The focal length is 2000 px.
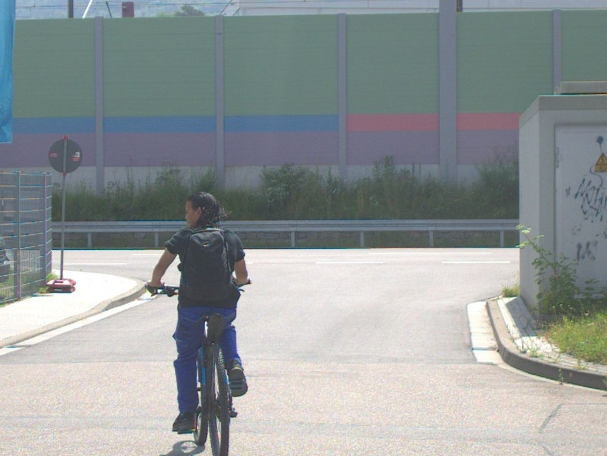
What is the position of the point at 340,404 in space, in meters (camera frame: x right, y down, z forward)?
(0.30, 1.40, 16.06)

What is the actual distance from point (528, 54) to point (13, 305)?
108ft

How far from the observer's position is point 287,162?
60907 mm

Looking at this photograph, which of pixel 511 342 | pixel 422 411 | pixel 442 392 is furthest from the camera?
pixel 511 342

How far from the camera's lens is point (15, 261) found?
31.1 metres

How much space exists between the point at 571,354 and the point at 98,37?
43.1m

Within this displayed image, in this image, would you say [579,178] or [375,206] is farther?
[375,206]

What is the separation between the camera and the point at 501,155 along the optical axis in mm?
60378

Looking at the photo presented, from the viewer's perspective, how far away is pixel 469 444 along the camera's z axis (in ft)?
43.8

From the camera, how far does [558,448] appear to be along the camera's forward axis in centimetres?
1338

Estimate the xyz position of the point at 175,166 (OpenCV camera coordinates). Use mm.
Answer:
(-3948, -1887, 61442)

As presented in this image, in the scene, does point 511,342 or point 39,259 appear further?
point 39,259

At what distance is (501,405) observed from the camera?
16228 mm

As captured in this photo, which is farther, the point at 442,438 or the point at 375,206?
the point at 375,206

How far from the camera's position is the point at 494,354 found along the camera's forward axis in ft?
72.9

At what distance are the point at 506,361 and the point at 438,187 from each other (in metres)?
38.9

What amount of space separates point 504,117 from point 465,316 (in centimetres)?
3220

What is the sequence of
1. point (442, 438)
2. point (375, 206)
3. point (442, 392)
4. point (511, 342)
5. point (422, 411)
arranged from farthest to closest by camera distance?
point (375, 206), point (511, 342), point (442, 392), point (422, 411), point (442, 438)

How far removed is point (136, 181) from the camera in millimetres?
61482

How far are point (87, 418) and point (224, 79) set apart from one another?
46827 millimetres

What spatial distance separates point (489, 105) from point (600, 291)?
3520cm

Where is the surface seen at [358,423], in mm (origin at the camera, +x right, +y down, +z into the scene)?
(403, 1419, 14662)

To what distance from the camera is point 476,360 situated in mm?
21146
